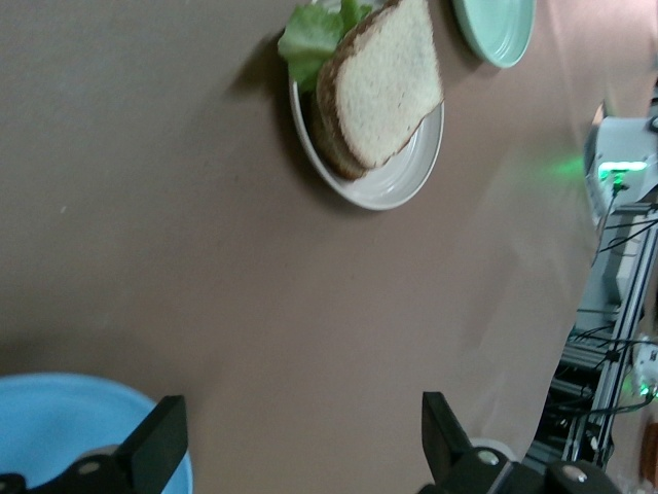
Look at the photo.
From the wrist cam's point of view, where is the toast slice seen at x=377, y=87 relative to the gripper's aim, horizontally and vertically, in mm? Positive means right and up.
(46, 176)
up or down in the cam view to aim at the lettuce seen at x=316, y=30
up
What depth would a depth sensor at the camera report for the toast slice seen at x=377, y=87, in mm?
311
